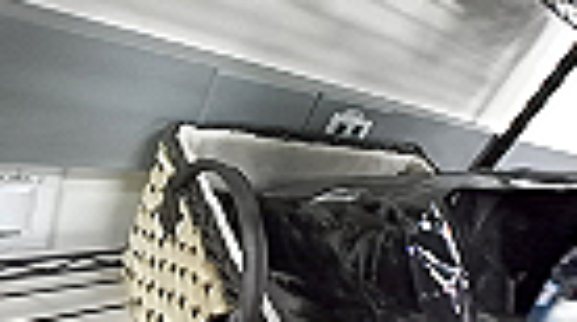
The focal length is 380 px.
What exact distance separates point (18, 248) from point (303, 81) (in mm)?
364

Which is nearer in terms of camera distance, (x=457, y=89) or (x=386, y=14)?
(x=386, y=14)

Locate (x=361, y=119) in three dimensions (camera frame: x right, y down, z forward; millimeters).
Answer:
(93, -53, 479)

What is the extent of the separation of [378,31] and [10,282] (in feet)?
1.646

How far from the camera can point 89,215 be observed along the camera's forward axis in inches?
16.67

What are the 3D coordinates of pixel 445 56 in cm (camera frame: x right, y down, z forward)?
(23.5, -15.7, 56.3)

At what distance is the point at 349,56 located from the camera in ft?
1.558

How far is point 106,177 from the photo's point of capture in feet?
1.333

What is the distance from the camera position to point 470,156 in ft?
2.272

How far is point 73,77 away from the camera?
0.293m

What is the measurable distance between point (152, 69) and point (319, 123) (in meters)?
0.205

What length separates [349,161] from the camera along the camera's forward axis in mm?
482

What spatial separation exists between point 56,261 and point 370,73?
0.440 metres

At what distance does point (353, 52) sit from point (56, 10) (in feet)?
1.052

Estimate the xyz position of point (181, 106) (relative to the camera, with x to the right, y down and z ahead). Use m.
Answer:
(-0.100, -0.051, 0.354)

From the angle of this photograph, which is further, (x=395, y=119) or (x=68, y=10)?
(x=395, y=119)

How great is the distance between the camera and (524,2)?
1.885ft

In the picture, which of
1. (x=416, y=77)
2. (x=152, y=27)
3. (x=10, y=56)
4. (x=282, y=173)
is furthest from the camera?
(x=416, y=77)

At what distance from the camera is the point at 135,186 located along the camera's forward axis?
431 millimetres

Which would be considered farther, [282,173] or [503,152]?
[503,152]

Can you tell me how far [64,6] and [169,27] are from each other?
84mm

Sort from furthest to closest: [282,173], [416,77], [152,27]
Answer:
[416,77]
[282,173]
[152,27]

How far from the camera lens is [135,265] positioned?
38.9 centimetres
